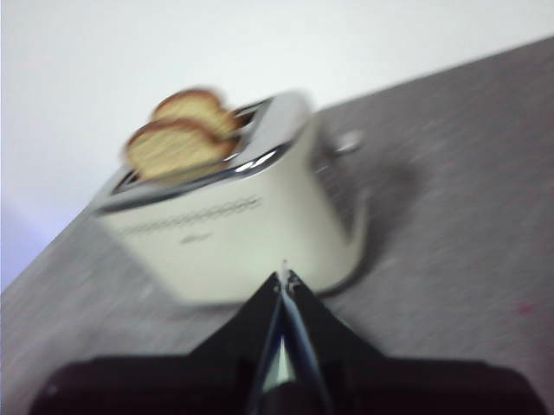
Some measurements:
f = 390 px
How far does the hand need to go straight ahead to be even with the bread seen at [172, 146]?
Approximately 24 centimeters.
From the fingertips, how far forward (along the gripper axis) is the toaster seen at [224, 225]?
Approximately 21 centimeters.
The toaster seen at [224, 225], left or right of the fingertips, and how much?
Left by 5 centimeters.
Does the bread seen at [172, 146] lie on the left-hand or right-hand side of the gripper?
Left.
